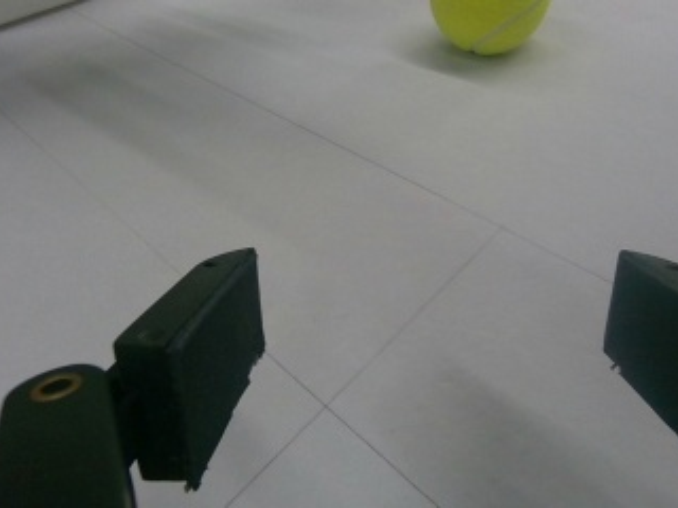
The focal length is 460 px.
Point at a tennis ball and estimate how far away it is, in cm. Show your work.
Pixel: (486, 26)
Opposite edges: (439, 27), (537, 27)
Span in pixels = 537 - 439 = 98 px
Real span ≈ 5.2 cm
Depth = focal length * real span / span in pixels = 460 * 5.2 / 98 = 24.4 cm
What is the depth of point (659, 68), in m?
0.253
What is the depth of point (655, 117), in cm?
22.2
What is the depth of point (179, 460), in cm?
6.8
